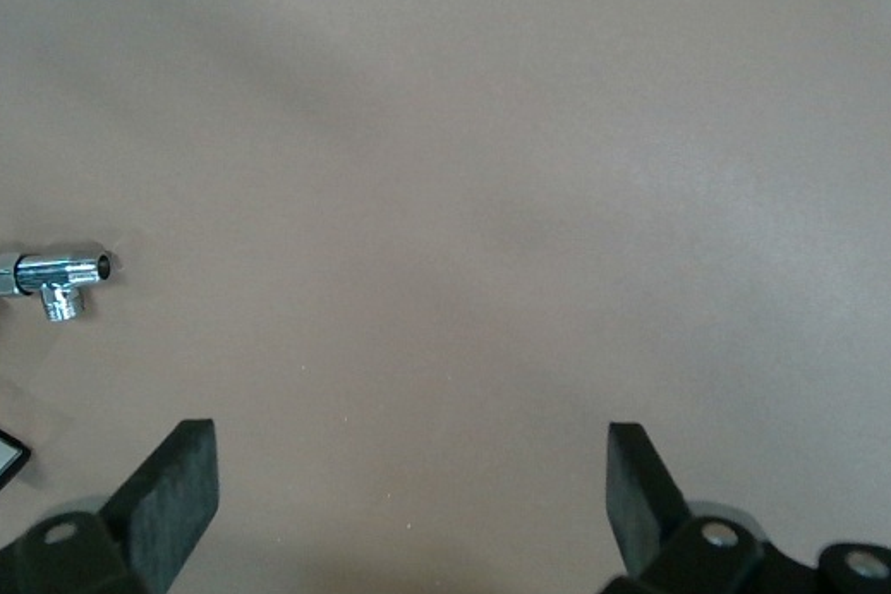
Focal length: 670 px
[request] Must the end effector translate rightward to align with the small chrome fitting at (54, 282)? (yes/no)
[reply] no
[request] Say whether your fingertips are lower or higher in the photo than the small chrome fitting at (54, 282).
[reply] lower
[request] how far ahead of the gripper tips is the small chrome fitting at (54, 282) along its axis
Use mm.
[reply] 203 mm
